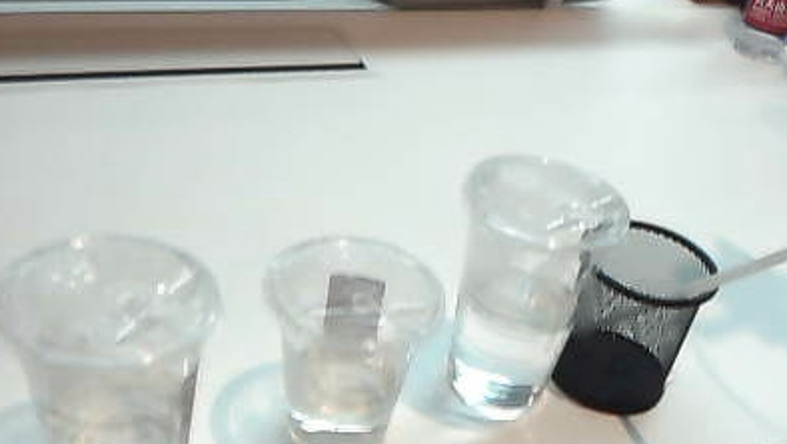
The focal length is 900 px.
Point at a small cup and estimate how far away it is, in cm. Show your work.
Position in the image: (106, 317)
Endpoints: (34, 401), (209, 332)
Size in pixels = √((209 − 34)² + (401 − 332)²) = 188 px
Real size ≈ 8.4 cm
Depth = focal length × real size / size in pixels = 900 × 8.4 / 188 = 40.2 cm
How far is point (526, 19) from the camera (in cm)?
112.0
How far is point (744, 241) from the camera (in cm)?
81.5
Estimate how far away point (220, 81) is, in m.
0.844
